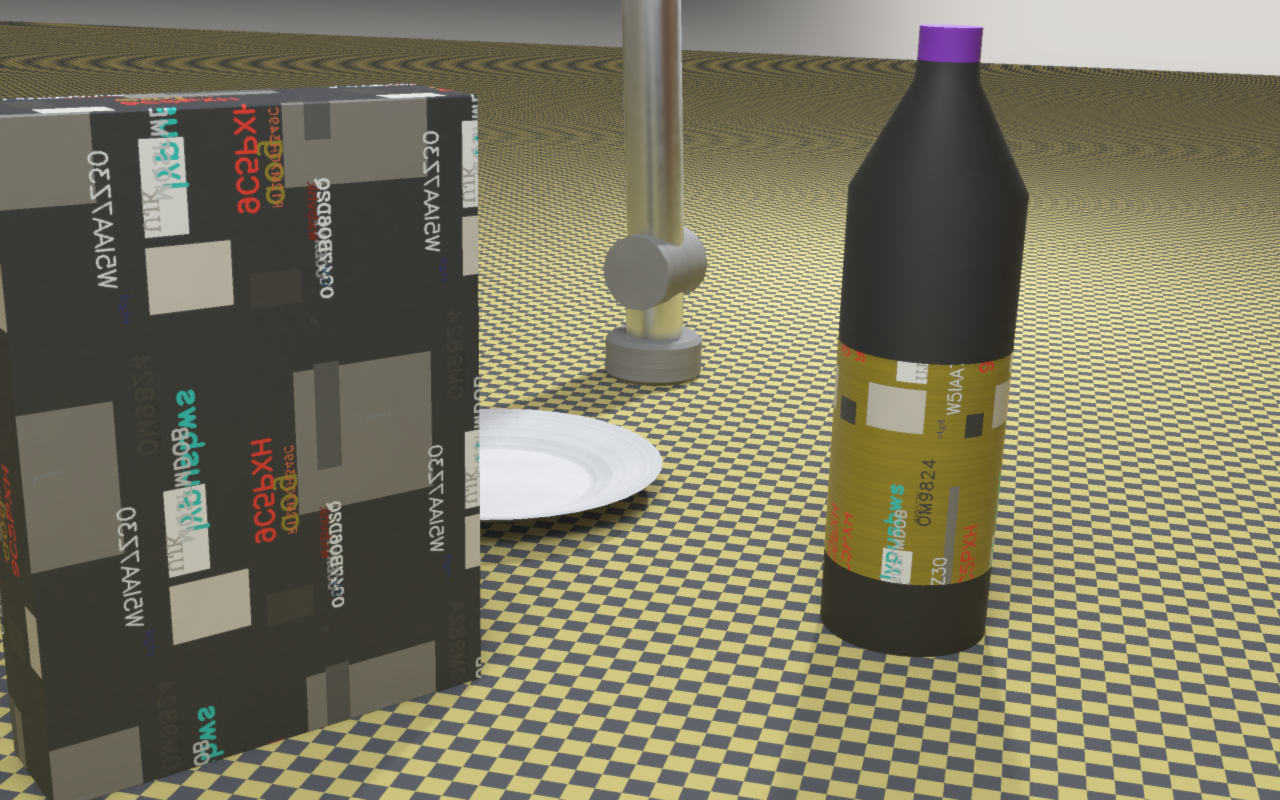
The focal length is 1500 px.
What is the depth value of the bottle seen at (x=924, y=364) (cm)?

72.0cm

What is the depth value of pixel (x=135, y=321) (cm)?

58.1cm

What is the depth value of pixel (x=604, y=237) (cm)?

184.1cm

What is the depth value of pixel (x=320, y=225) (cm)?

61.9cm

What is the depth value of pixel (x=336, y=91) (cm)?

64.6cm

